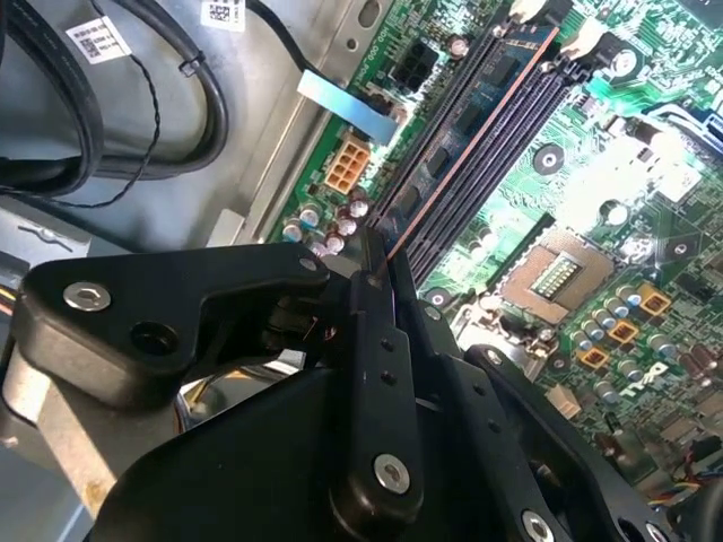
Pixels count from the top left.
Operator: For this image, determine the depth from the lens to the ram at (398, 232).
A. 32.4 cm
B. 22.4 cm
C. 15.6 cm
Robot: C
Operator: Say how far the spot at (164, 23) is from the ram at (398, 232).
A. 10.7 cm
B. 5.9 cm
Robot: A
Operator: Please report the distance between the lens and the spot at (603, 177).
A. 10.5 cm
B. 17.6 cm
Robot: B
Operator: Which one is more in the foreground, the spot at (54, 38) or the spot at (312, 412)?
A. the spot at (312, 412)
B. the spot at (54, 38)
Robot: A
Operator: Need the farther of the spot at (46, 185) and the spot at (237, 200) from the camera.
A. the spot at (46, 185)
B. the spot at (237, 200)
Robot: B
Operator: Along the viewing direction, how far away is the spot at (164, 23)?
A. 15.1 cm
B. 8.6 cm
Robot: A
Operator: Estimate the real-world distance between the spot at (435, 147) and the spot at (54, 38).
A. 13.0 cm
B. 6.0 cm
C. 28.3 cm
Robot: A
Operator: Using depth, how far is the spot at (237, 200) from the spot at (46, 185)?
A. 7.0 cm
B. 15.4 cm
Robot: A
